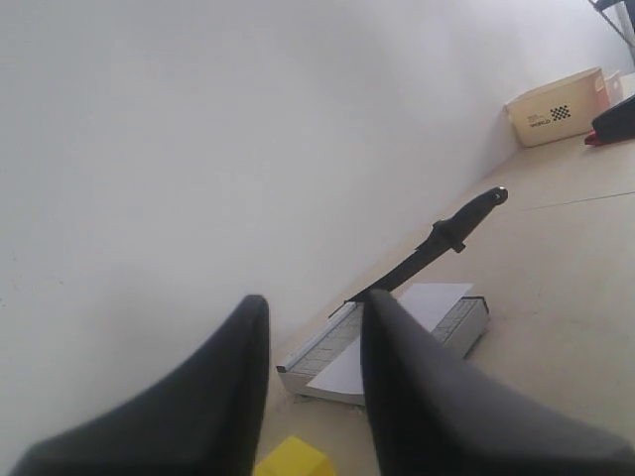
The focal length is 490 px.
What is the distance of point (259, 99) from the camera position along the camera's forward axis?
2.681ft

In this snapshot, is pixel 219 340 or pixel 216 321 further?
pixel 216 321

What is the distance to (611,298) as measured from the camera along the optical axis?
545mm

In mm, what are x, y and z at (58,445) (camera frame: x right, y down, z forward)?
(-27, 24, 51)

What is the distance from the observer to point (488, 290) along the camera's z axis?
68.1cm

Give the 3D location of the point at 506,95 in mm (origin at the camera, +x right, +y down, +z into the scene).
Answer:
(487, -307, 1251)

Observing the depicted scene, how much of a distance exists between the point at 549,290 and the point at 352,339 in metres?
0.256

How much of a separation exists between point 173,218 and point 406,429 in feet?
2.210

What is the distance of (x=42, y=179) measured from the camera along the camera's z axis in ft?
2.055

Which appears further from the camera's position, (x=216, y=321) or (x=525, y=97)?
(x=525, y=97)

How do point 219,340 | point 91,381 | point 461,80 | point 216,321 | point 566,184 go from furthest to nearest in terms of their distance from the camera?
point 461,80 > point 566,184 > point 216,321 > point 91,381 > point 219,340

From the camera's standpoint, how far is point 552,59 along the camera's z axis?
54.50 inches

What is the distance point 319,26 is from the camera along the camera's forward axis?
904 mm

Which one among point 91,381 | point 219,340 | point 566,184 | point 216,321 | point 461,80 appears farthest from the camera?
point 461,80

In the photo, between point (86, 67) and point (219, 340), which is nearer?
point (219, 340)

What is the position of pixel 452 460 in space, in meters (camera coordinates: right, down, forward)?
(0.018, 0.031, 0.063)

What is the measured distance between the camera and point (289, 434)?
55.6 cm

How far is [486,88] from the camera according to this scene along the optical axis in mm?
1203

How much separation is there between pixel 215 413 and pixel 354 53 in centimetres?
95.5

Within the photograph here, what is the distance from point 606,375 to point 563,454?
0.471 metres

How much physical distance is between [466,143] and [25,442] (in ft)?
3.899

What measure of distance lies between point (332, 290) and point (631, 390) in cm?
53.2

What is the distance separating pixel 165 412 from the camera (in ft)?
0.203
